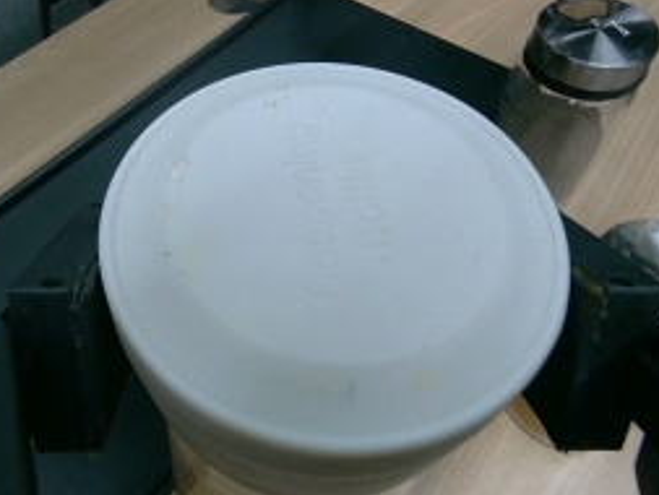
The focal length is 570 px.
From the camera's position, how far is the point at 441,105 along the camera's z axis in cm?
9.7

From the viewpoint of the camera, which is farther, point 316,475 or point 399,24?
point 399,24

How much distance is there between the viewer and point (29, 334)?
7.3cm

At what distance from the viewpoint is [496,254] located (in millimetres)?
83

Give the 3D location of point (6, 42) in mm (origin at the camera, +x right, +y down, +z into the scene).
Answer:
(-1007, -639, 1634)

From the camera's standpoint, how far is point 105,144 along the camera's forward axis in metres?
0.363

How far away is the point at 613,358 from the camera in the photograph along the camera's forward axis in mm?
84

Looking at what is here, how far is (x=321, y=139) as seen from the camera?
0.090 meters

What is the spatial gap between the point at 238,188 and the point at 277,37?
1.237 feet

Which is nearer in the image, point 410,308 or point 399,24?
point 410,308

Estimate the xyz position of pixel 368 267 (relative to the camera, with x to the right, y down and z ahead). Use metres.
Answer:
(0.005, 0.003, 0.079)

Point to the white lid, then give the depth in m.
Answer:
(334, 256), 0.079 m

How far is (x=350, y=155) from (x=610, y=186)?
0.313 meters

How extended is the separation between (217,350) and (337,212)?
0.027 m

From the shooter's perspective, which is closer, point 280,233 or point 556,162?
point 280,233

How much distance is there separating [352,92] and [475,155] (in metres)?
0.023

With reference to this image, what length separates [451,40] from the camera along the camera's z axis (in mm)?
433

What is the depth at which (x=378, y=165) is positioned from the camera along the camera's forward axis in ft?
0.290
